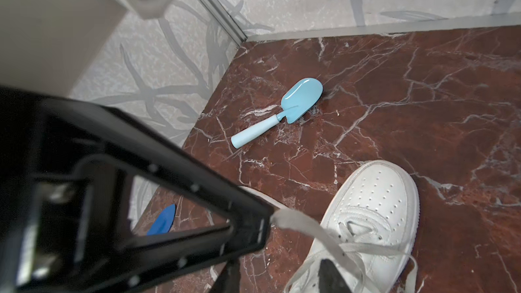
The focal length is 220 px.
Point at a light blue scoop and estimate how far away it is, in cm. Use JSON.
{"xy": [302, 95], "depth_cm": 41.6}
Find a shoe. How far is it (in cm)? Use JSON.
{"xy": [364, 235], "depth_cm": 20.8}
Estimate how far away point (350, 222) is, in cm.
23.1
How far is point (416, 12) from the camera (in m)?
0.375
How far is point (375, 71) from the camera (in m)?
0.369
